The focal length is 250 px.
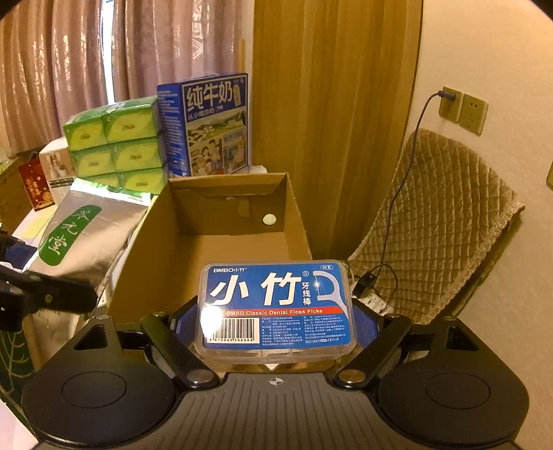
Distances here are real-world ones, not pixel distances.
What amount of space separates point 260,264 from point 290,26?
66.8 cm

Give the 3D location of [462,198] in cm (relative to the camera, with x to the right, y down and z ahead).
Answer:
(42.8, -9.5, 47.6)

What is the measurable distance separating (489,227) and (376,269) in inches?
17.19

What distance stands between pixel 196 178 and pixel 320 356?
381 mm

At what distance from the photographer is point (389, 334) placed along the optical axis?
7.9cm

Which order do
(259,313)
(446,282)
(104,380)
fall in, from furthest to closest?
(446,282) > (259,313) > (104,380)

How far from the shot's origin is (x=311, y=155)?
0.752m

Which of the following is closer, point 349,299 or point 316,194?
point 349,299

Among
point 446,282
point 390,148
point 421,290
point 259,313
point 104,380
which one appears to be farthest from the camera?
point 390,148

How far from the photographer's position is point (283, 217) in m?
0.489

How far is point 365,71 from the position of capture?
1.954ft

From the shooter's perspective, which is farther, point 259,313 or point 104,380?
point 259,313

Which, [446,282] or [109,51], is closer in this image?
[446,282]

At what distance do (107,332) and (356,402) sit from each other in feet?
0.254

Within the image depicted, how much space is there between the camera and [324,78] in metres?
0.601

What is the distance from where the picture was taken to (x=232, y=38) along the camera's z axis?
1.119 meters

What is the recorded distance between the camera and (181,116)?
481 millimetres

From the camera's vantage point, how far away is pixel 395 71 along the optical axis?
59.6 centimetres

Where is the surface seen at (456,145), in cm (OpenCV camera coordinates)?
(43.7, -22.8, 48.2)

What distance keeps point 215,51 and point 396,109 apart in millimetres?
1034

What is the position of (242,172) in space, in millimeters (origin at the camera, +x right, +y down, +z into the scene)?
(-91, -189, 713)

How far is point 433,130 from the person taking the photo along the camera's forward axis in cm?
59.9

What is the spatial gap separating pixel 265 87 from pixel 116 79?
110.0 cm
